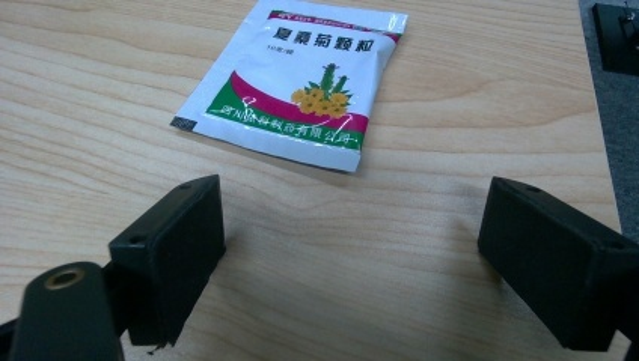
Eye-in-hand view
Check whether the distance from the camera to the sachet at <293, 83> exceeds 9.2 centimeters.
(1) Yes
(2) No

1

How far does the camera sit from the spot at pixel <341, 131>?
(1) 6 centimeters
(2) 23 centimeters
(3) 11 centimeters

3

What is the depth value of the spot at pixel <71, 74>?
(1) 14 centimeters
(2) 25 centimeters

1

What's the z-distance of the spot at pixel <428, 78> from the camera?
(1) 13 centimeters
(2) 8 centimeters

1

